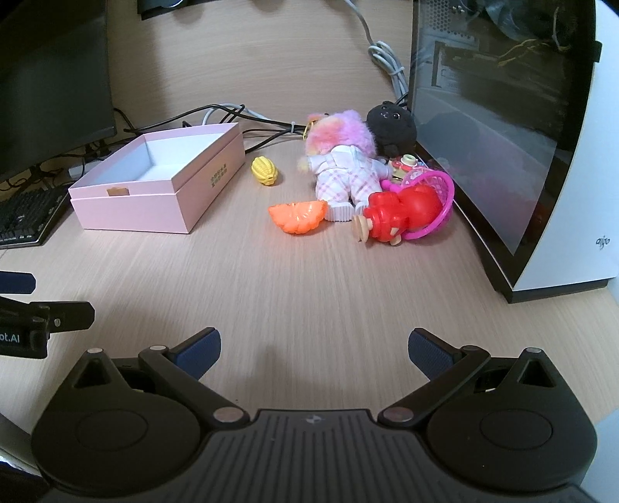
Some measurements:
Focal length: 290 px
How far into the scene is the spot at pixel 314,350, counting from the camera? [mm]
197 millimeters

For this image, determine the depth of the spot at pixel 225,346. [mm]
198 millimeters

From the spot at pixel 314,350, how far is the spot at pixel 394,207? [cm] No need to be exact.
15 centimeters

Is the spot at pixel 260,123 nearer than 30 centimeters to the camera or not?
no

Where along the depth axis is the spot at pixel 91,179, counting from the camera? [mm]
314 millimeters

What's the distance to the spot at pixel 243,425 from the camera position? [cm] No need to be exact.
5 centimeters

